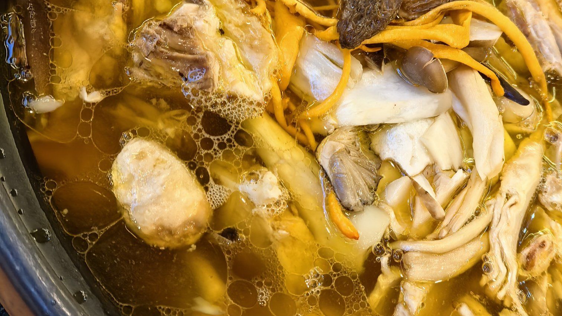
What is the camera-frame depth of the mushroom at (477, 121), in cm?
28.6
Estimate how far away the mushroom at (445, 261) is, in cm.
24.6
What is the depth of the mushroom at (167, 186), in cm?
21.5
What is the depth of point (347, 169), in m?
0.231
